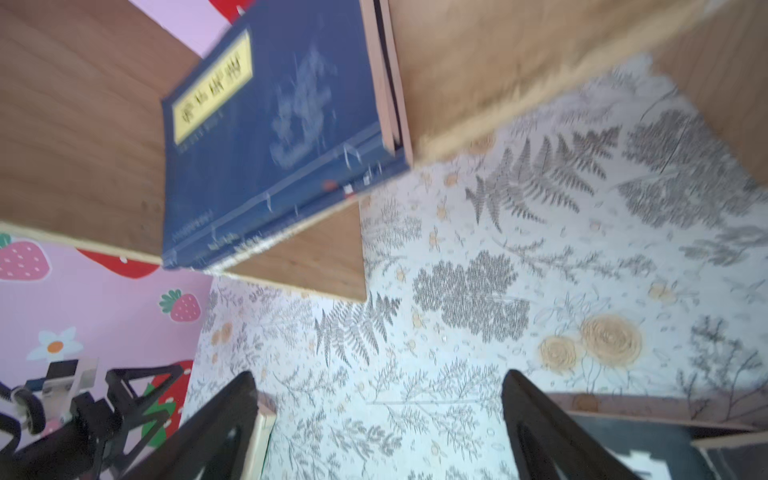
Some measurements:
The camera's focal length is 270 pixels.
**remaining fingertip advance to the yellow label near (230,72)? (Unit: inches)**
I'd say 5.3 in.

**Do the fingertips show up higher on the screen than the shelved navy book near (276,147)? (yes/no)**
No.

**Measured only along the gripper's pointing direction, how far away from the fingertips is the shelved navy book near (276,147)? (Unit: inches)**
Around 3.3 in to go.

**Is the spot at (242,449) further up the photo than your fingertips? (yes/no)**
No.

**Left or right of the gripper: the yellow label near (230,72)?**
I'm going with left.

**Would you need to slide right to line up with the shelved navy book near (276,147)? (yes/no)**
no

